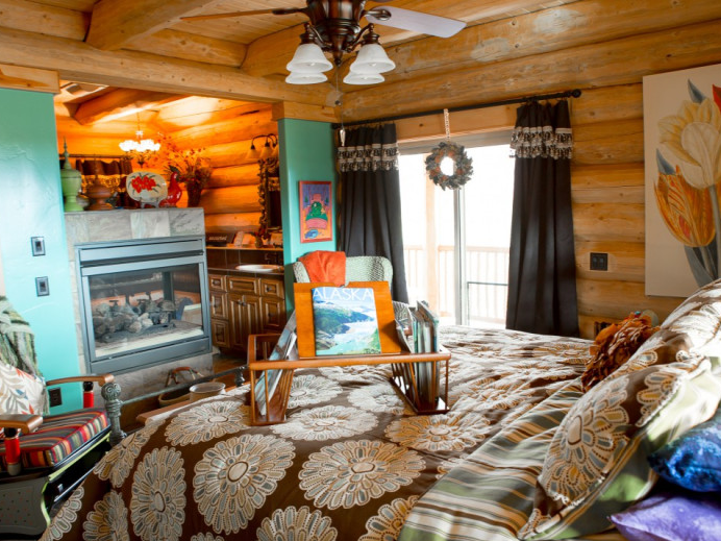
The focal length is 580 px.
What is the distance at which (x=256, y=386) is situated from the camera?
2191mm

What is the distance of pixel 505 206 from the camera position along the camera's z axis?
4692 mm

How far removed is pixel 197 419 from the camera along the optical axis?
6.70 feet

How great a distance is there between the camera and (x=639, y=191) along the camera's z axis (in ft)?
12.1

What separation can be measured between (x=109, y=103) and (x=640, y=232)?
17.7 feet

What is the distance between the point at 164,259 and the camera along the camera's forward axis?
4.65 m

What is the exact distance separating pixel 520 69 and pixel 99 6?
9.38 ft

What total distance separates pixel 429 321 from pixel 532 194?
2.27 metres

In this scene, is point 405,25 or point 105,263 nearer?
point 405,25

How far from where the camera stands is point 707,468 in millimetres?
1102

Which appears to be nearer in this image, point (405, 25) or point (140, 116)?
point (405, 25)

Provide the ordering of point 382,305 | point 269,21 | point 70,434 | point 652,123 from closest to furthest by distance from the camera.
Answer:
point 382,305 → point 70,434 → point 652,123 → point 269,21

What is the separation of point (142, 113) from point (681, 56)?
5.95m

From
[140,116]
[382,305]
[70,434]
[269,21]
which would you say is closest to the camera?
[382,305]

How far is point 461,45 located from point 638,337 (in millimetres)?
3090

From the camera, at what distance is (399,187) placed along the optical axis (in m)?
5.12

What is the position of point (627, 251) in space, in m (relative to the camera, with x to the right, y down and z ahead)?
(1.77, -0.12, 3.78)

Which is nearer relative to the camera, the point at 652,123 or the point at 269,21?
the point at 652,123

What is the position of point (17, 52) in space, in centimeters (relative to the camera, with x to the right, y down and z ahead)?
(-211, -134, 361)

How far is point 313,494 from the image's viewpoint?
5.02ft

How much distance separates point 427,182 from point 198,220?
2.15m

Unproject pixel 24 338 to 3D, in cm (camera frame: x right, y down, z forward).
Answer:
(-186, 37, 324)

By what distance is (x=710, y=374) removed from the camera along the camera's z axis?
1.32 m
